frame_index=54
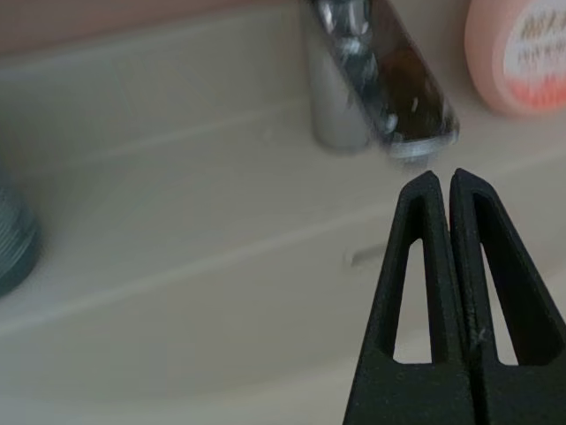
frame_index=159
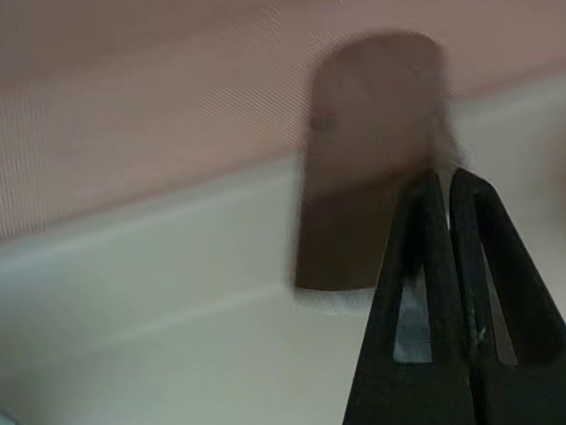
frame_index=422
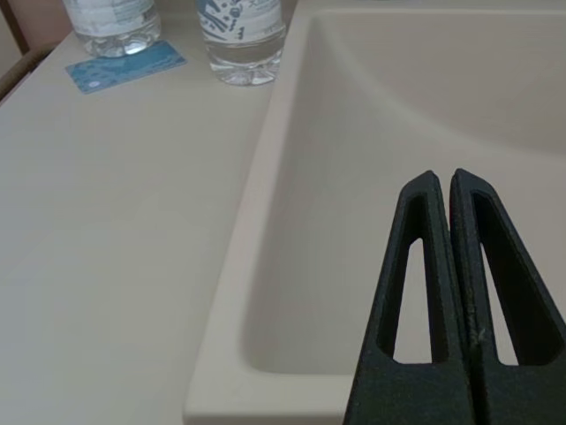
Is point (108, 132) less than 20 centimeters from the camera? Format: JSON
{"result": false}
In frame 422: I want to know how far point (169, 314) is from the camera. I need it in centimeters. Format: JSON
{"result_cm": 30.9}
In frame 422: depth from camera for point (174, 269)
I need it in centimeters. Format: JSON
{"result_cm": 33.1}
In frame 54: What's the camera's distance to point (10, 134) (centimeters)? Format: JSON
{"result_cm": 39.0}
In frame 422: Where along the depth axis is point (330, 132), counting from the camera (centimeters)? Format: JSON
{"result_cm": 38.4}
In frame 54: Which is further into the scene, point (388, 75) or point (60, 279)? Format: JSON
{"result": "point (60, 279)"}
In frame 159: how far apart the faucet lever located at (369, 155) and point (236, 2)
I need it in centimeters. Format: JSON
{"result_cm": 9.7}
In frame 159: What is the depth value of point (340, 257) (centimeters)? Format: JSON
{"result_cm": 13.0}
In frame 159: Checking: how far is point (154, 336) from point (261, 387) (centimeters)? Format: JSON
{"result_cm": 7.5}
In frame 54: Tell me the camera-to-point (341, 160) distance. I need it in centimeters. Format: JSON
{"result_cm": 39.4}
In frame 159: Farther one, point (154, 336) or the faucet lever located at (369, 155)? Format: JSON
{"result": "point (154, 336)"}
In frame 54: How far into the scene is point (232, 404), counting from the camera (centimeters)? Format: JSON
{"result_cm": 41.5}
